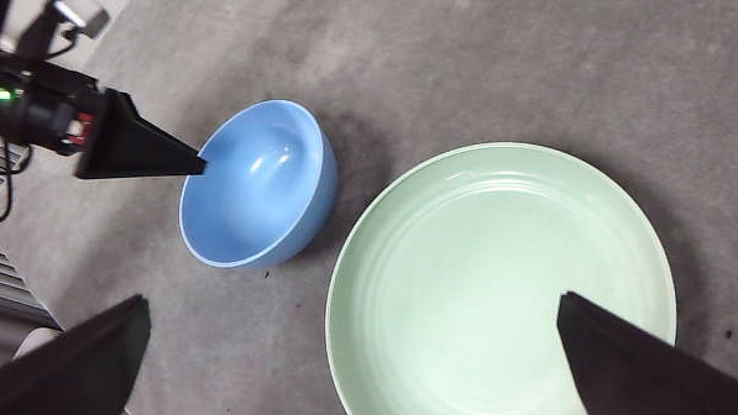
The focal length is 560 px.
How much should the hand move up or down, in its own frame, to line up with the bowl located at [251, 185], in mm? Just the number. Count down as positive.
106
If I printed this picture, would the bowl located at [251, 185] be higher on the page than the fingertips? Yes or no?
Yes.
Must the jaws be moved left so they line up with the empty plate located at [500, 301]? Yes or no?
No.
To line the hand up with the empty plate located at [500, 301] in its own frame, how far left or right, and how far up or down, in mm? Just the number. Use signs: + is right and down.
(86, 115)
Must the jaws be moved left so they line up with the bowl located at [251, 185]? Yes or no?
Yes.
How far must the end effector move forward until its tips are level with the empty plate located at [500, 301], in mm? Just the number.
175
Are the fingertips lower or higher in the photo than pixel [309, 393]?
Higher.
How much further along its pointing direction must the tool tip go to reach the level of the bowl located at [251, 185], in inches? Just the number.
13.2
